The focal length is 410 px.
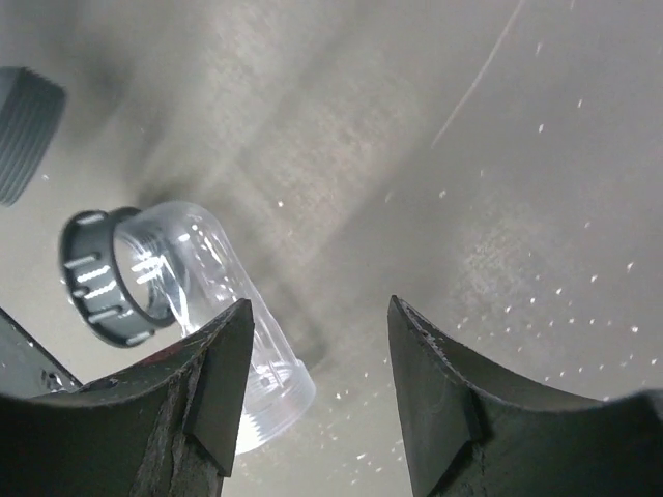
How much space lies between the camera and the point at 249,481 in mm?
261

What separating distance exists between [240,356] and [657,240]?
0.584ft

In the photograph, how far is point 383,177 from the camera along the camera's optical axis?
19.0 centimetres

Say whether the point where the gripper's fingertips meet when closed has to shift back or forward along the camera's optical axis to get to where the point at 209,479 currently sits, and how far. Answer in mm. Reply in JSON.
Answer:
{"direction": "back", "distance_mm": 56}

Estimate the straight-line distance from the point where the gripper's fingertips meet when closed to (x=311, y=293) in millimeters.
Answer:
65

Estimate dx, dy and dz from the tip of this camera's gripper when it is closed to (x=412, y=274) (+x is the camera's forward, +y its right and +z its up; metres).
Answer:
(0.051, 0.044, 0.009)

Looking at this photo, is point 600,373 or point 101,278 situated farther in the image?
point 600,373

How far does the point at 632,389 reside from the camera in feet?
0.63

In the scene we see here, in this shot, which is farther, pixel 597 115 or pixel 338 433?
pixel 338 433

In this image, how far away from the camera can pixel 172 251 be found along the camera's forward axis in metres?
0.19

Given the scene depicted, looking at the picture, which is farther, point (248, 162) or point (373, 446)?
point (373, 446)

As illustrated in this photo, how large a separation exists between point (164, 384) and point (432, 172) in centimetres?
14.7

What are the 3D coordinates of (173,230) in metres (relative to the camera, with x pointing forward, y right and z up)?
(0.198, -0.077, 0.011)

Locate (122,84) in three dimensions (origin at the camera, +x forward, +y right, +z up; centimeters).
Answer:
(20.4, -10.6, 8.5)

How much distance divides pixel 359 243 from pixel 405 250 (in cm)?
2.2

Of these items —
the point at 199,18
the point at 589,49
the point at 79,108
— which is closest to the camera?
the point at 589,49

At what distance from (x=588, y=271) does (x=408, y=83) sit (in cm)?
11.7

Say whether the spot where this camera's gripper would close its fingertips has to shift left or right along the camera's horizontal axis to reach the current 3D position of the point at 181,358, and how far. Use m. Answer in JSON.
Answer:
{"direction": "left", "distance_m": 0.030}

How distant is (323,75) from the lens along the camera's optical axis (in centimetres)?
18.3

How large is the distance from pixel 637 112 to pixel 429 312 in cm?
12.1

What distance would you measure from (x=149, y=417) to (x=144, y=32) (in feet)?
0.65

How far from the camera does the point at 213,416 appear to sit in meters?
0.10

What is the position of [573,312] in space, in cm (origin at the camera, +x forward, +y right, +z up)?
(18.8, 11.3, -2.8)

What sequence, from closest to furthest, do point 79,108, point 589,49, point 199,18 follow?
1. point 589,49
2. point 199,18
3. point 79,108

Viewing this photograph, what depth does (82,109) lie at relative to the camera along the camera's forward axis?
213 millimetres

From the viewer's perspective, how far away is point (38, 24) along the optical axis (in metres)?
0.20

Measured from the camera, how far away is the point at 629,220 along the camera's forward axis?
0.565 ft
